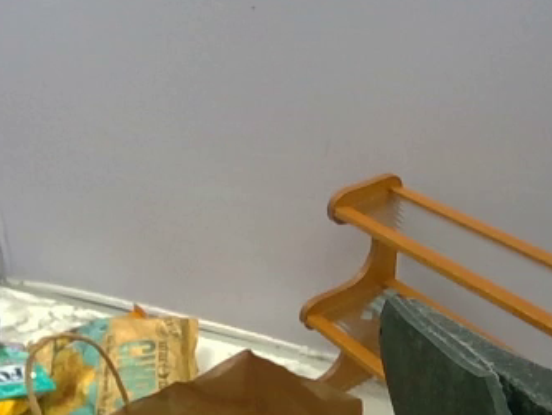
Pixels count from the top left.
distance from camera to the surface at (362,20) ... 0.746m
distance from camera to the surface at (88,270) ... 1.106m
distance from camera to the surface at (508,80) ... 0.721m
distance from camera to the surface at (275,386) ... 0.570m
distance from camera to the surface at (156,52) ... 0.859m
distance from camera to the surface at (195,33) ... 0.828m
